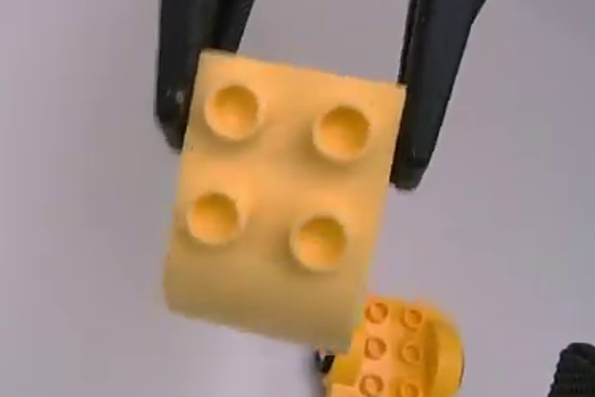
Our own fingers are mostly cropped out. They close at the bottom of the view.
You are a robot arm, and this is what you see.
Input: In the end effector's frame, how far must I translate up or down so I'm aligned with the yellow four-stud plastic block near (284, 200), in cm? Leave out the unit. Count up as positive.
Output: 2.6
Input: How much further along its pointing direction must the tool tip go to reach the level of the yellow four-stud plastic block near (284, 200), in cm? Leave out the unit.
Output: 1.2
